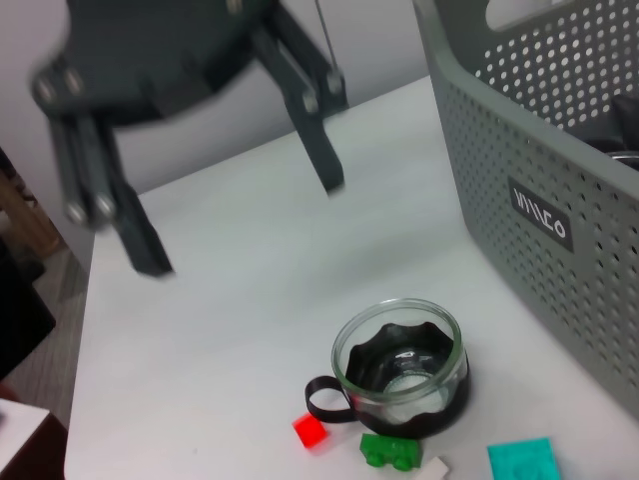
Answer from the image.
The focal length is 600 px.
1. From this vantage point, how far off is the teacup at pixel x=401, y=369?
14.8 inches
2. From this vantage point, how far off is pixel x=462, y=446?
13.0 inches
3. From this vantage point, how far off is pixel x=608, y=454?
11.9 inches
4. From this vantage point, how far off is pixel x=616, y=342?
11.3 inches
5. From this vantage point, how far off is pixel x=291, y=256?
20.6 inches
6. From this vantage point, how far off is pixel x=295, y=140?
27.7 inches
